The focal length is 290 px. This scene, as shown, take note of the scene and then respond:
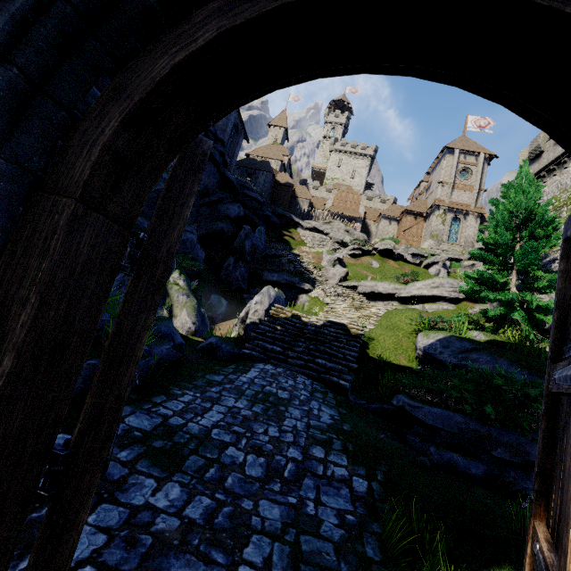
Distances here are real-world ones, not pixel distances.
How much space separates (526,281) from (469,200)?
33605 mm

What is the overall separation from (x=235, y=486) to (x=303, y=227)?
120ft

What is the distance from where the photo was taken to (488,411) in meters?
5.15

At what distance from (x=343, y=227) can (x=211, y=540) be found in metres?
38.2

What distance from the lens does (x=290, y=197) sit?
152 ft

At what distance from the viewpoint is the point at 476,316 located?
11.7m

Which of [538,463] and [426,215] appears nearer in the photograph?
[538,463]

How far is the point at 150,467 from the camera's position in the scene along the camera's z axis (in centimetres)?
316

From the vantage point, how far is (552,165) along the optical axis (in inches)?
896

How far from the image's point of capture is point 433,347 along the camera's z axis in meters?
10.2

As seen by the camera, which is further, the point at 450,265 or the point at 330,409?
the point at 450,265

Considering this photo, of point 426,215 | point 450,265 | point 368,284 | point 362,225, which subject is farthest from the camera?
point 362,225

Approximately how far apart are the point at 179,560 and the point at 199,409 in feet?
9.28

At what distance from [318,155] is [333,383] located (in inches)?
2971

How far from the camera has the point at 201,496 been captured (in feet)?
9.73

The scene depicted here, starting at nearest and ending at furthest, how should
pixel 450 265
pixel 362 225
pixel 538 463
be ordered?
pixel 538 463
pixel 450 265
pixel 362 225

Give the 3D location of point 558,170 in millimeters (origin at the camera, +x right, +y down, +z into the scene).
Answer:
(21451, -9023, 22469)

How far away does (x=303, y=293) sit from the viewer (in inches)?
848

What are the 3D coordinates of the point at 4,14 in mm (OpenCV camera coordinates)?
(-1013, -977, 1030)

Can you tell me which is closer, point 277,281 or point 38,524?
point 38,524

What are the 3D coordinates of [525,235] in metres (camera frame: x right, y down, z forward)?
(10.39, -2.14, 12.34)

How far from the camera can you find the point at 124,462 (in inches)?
121

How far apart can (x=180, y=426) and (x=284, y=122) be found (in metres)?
64.2
